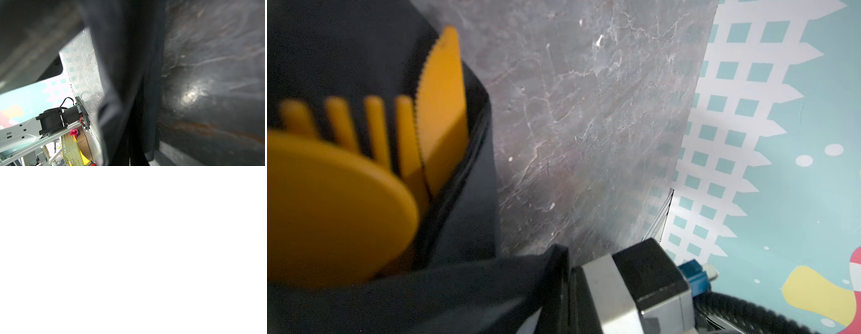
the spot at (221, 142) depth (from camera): 4.0 centimeters
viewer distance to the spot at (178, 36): 4.3 centimeters
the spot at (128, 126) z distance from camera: 9.1 centimeters
